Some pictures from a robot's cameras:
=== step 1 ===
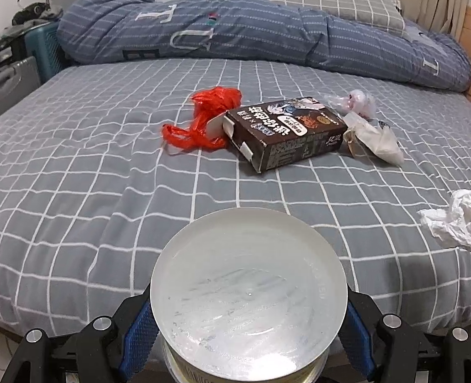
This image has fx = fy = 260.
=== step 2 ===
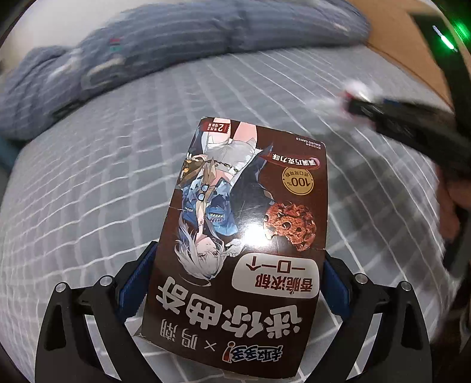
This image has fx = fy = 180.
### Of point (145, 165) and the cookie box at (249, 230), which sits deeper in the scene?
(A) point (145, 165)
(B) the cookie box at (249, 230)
A

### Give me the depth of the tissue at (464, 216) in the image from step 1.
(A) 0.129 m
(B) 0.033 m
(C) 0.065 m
A

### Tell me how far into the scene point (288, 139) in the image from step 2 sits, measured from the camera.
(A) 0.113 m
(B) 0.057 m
A

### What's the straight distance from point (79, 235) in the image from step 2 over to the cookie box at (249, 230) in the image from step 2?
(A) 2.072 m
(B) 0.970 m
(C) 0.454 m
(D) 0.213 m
D

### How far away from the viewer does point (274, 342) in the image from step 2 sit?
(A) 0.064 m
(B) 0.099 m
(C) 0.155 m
A

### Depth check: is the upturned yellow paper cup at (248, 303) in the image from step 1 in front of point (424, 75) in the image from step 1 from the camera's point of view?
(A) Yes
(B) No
A

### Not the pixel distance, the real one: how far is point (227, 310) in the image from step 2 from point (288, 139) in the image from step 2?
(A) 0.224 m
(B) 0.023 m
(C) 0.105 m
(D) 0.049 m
C

